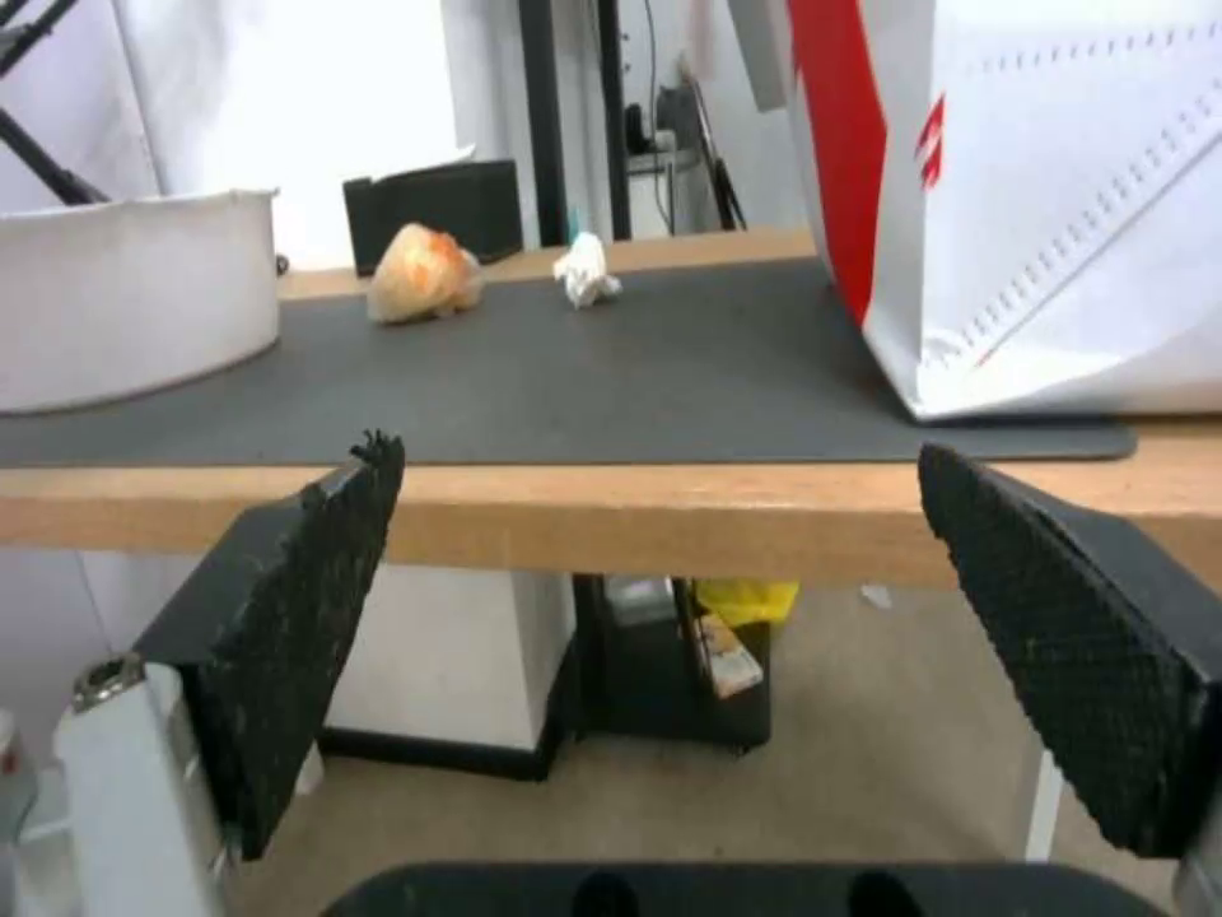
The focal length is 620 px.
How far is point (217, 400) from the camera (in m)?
0.396
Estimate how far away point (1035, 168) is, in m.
0.211
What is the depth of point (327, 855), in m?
1.082
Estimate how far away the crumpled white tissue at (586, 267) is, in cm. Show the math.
Actual span ≈ 4.2 cm
Edges: (556, 281), (607, 259)
Span in the image = sqrt((607 - 556)^2 + (281 - 259)^2) = 56 px
Distance = focal length * actual span / span in the image = 620 * 4.2 / 56 = 46.5 cm
